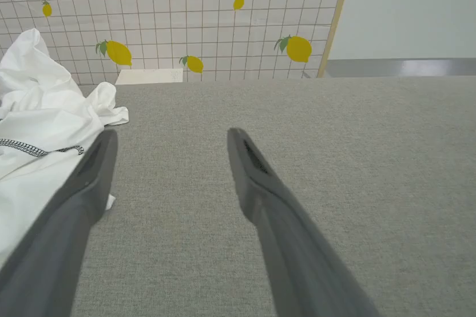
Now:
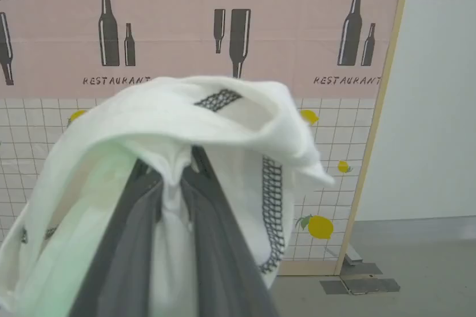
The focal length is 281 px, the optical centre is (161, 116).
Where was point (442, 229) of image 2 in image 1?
[428, 71]
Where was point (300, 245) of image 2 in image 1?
[278, 69]
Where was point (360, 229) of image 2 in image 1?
[345, 69]
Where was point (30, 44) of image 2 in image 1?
out of view
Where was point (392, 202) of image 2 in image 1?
[380, 40]
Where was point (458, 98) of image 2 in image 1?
out of view
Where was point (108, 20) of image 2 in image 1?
out of view
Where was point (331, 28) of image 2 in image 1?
out of view
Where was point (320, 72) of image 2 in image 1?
out of view
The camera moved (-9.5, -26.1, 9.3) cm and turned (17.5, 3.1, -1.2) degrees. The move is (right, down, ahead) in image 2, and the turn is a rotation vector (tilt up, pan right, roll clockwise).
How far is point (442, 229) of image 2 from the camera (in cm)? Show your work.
Match in image 1: (428, 71)
Lens distortion: too large to triangulate
Estimated depth ≈ 103.0 cm
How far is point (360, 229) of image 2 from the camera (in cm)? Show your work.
Match in image 1: (345, 69)
Lens distortion: too large to triangulate
Estimated depth ≈ 104.8 cm
